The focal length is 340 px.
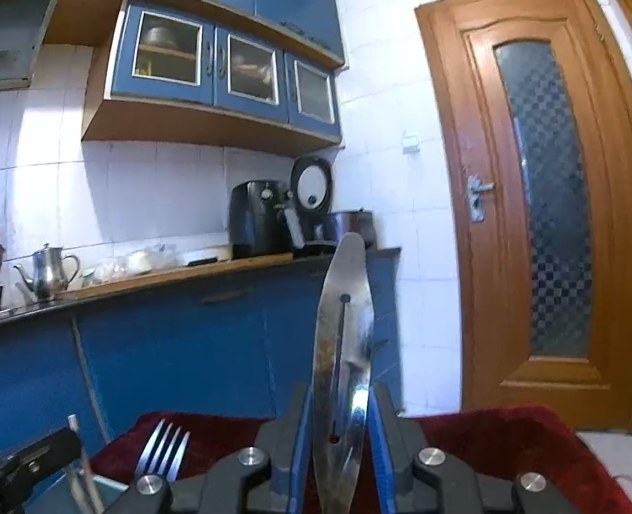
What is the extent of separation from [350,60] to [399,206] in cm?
81.5

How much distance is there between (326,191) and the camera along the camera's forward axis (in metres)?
1.590

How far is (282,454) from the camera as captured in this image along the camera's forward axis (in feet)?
0.248

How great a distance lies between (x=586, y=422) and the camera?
90.2 cm

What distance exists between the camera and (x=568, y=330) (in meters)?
0.994

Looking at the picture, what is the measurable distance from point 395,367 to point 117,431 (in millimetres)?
1184

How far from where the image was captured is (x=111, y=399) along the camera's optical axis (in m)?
0.535

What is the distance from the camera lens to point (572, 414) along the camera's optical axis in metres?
0.946

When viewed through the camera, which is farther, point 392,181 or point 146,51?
point 392,181

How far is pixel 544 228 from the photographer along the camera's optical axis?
1.043 metres

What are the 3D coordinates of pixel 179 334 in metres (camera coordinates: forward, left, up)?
(0.679, 0.297, -0.158)

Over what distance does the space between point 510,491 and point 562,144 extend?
1343 mm

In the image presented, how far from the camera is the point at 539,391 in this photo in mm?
1045

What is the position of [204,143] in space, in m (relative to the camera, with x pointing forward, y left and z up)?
(1.320, 0.466, 0.484)

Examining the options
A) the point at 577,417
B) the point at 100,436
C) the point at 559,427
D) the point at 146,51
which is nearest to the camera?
the point at 559,427

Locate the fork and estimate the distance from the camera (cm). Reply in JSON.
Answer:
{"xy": [163, 451], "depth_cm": 13.6}

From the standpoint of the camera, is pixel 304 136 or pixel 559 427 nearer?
pixel 559 427

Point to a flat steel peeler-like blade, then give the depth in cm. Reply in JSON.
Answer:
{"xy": [343, 360], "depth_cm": 11.7}

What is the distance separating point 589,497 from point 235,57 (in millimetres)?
1426
